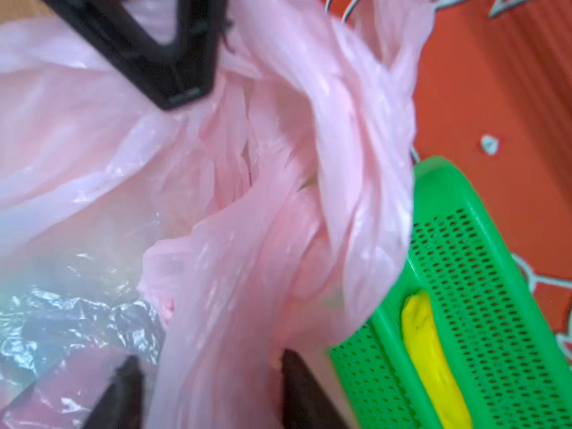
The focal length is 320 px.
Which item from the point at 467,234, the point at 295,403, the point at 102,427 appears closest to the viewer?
the point at 102,427

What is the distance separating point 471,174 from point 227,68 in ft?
1.381

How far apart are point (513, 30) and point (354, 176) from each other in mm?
399

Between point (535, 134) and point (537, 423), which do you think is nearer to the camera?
point (535, 134)

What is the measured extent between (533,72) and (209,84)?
1.348 feet

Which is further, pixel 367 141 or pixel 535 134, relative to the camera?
pixel 535 134

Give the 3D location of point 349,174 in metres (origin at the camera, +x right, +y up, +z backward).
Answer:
(0.014, 0.009, -0.080)

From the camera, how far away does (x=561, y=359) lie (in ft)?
1.413

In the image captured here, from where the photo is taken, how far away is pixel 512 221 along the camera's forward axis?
1.406ft

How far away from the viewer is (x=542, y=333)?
430 mm

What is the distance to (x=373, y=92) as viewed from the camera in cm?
7.7

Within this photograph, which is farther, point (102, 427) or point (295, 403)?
point (295, 403)

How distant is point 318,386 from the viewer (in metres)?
0.086

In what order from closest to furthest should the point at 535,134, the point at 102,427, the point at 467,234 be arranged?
the point at 102,427, the point at 535,134, the point at 467,234

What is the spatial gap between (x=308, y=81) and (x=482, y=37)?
15.95 inches

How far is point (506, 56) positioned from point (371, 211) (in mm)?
396

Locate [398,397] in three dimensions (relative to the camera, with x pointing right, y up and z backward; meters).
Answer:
(0.078, -0.125, -0.274)

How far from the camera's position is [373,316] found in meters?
0.243

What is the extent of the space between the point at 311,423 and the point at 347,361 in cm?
25.0

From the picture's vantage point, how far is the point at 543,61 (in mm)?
372

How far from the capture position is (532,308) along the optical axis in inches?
16.92

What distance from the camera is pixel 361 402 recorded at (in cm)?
31.6

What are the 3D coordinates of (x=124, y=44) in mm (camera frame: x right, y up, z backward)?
(-36, 36, -64)
